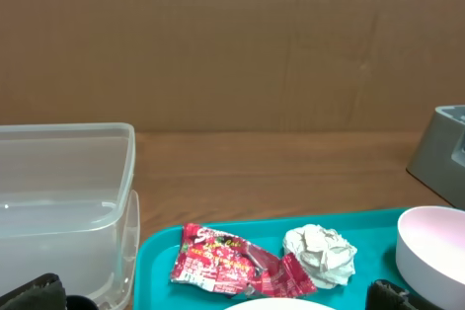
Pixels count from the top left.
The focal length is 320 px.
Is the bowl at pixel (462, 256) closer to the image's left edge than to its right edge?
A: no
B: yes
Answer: A
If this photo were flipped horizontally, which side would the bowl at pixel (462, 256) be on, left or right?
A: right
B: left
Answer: B
